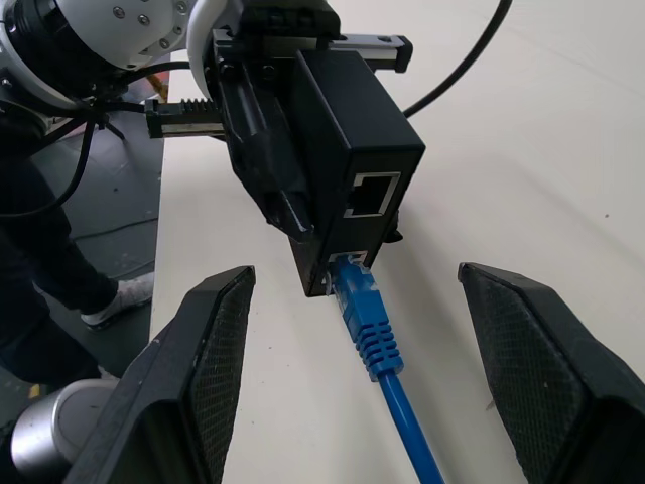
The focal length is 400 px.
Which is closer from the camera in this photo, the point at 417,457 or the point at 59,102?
the point at 417,457

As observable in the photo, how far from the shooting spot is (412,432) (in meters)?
0.09

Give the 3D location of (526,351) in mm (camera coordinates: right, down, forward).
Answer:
(38, 20, 72)

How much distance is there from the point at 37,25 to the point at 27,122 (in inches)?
2.61

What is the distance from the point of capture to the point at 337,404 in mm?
184

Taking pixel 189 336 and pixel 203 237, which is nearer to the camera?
pixel 189 336

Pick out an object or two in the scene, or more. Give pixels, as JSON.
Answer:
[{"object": "blue Ethernet cable", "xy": [372, 339]}]

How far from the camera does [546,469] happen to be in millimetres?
66

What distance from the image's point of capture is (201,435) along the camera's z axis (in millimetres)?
63

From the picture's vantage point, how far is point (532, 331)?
0.07 metres

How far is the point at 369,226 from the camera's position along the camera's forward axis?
111mm

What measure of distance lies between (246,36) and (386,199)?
0.240 ft

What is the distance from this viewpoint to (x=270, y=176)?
0.368 feet

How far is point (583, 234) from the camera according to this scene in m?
0.23

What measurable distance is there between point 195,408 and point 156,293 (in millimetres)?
213

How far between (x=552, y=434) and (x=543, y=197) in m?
0.22

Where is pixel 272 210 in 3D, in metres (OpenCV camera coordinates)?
(-0.013, -0.009, 0.118)

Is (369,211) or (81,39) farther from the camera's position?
(81,39)
